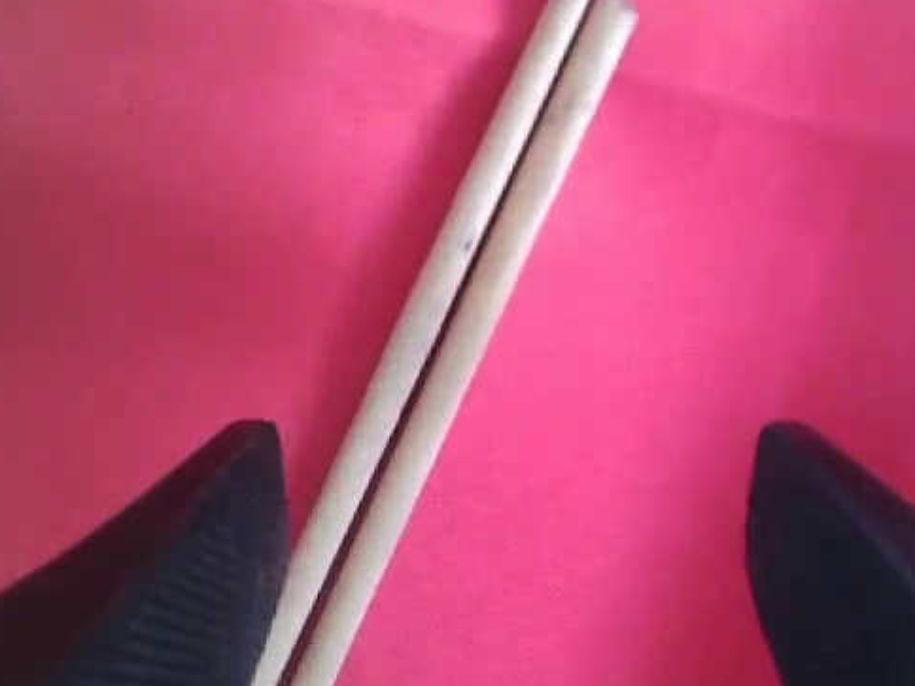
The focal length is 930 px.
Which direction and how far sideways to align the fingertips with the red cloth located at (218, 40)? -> 0.044 m to the left.
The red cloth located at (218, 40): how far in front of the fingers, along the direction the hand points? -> Roughly 0.037 m.
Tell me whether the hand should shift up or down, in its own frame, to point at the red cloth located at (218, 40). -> Up.
